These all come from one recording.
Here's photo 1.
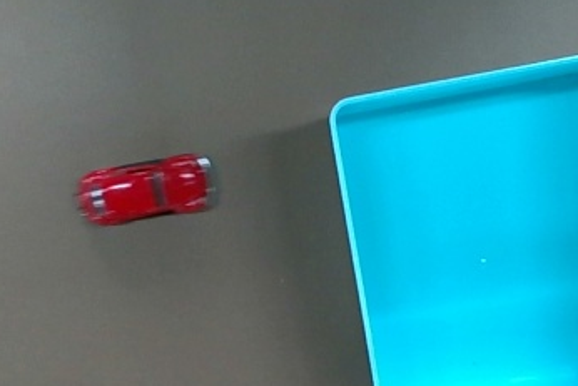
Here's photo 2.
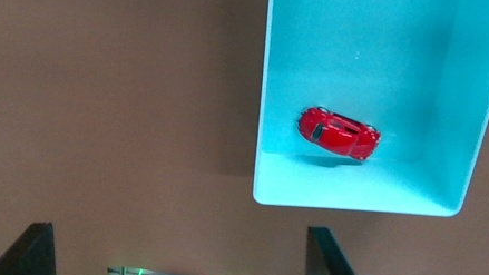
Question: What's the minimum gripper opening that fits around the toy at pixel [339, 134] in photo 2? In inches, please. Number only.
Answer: 1.7

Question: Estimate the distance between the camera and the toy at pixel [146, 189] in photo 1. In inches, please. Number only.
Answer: 18.5

